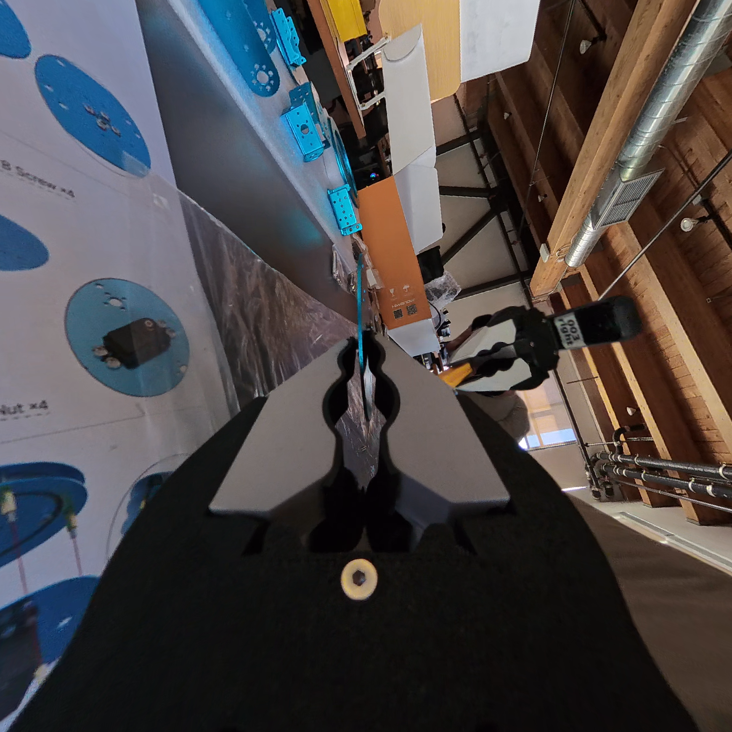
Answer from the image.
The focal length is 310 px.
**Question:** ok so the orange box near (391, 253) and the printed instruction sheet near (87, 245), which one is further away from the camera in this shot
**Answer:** the orange box

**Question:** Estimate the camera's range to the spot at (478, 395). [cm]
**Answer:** around 41.0cm

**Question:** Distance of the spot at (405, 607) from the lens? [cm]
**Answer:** around 4.7cm

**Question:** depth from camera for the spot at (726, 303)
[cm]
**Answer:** around 292.6cm

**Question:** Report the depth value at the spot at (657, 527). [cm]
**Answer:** around 369.7cm

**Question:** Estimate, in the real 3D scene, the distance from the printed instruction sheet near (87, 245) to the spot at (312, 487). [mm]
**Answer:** around 101mm

